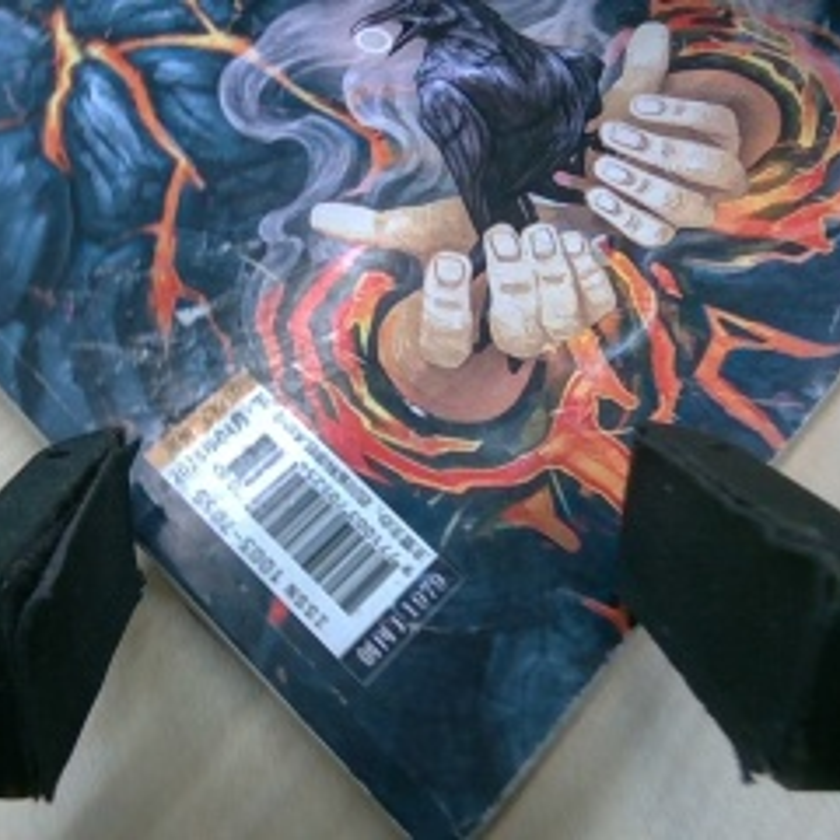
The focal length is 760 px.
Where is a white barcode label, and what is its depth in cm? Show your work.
Location: (309, 530)
Opposite edges: (197, 417), (388, 608)
Size in the image = √((388 − 197)² + (608 − 417)²) = 270 px
Physical size ≈ 3.4 cm
Depth = focal length × physical size ÷ size in the image = 760 × 3.4 ÷ 270 = 9.6 cm
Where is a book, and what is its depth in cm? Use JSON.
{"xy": [187, 194], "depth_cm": 11.7}
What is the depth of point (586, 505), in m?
0.100
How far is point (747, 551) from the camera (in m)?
0.072
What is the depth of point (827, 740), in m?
0.065
